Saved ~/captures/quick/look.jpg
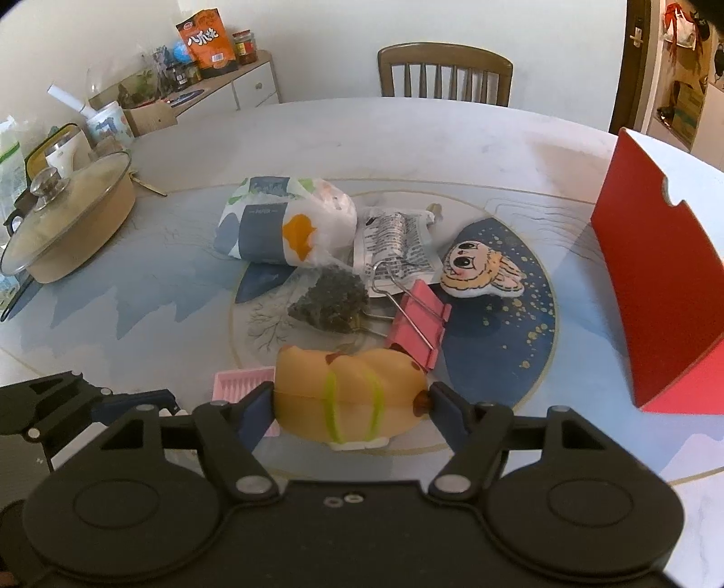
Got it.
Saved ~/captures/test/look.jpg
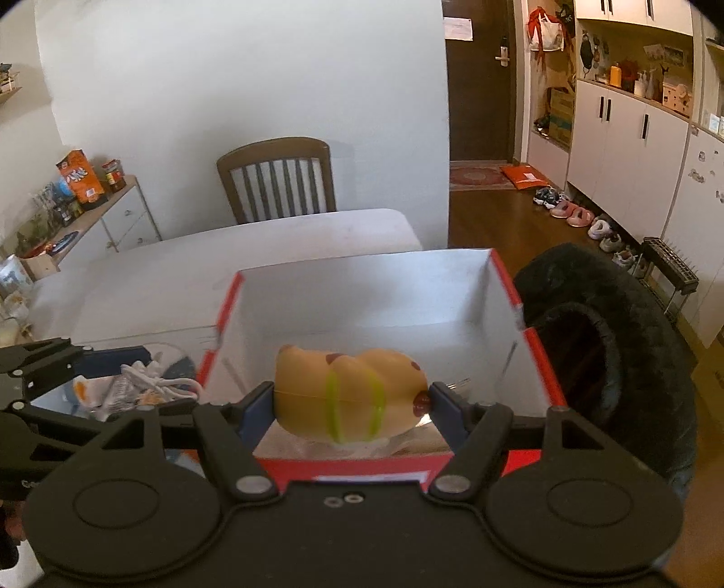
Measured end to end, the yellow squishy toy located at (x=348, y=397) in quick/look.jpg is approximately 5 centimeters.
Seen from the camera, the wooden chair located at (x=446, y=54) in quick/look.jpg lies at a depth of 84 centimeters.
